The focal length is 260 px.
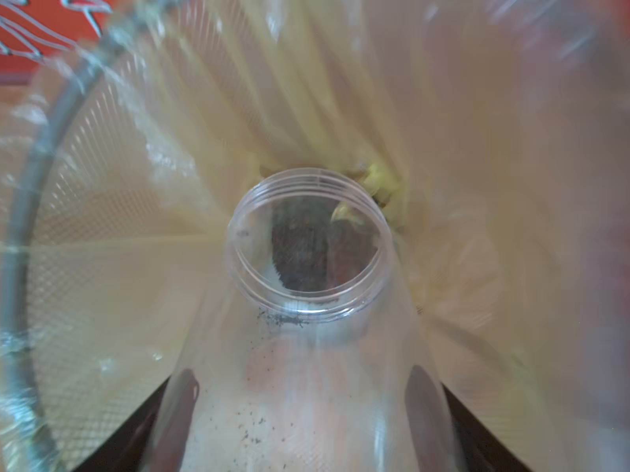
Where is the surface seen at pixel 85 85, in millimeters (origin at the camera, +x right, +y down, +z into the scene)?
(-99, -60, 107)

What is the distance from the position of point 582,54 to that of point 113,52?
0.168 meters

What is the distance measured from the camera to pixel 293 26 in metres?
0.123

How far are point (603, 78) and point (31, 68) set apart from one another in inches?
27.39

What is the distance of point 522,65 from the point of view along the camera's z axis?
0.307 ft

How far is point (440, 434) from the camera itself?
0.259 ft

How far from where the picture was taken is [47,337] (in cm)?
10.8

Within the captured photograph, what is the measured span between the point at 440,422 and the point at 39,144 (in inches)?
6.85

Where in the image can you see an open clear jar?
(300, 358)

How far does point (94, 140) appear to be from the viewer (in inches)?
4.59

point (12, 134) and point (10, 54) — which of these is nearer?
point (12, 134)

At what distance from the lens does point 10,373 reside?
0.326 feet

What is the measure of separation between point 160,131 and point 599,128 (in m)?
0.177

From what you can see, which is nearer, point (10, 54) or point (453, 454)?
point (453, 454)

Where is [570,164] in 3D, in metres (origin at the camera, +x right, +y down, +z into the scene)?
(0.082, -0.022, 0.090)

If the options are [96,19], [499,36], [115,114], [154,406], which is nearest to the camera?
[154,406]

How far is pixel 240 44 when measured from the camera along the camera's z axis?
5.15 inches

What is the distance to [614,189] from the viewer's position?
7.9cm
